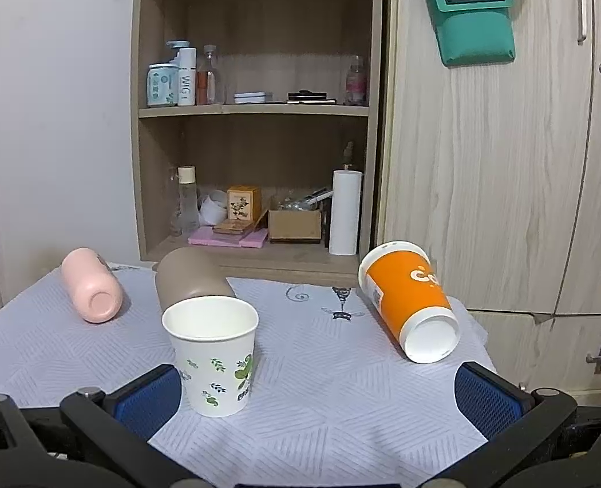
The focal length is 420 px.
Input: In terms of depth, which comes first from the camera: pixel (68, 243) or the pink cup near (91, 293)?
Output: The pink cup near (91, 293) is closer to the camera.
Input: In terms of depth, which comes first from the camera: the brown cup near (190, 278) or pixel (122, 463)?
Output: Pixel (122, 463) is closer to the camera.
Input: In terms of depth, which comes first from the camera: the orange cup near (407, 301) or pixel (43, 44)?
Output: The orange cup near (407, 301) is closer to the camera.
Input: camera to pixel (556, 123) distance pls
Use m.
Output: Depth: 0.66 m.
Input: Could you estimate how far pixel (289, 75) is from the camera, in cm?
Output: 101 cm, roughly.
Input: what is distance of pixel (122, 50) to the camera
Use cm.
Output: Depth: 110 cm.
